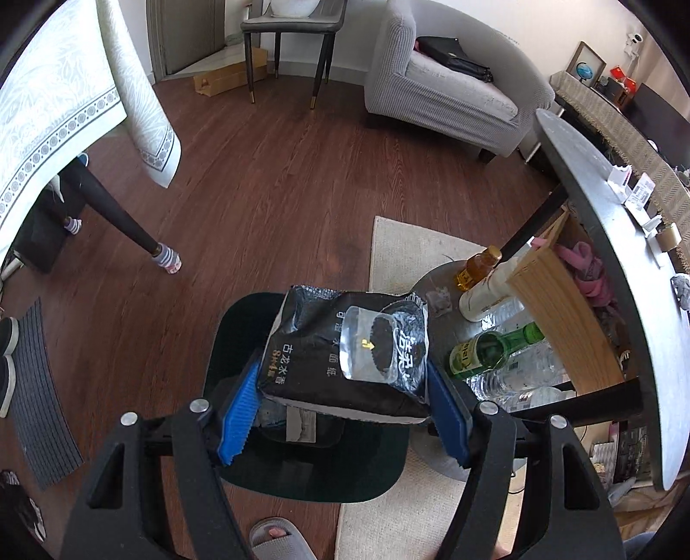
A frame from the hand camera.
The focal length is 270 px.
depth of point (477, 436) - 6.5 centimeters
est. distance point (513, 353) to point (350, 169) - 73.9 centimeters
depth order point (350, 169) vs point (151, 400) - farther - point (350, 169)
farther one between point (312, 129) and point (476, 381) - point (312, 129)
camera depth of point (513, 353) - 31.3 centimeters
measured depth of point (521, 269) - 25.0 centimeters
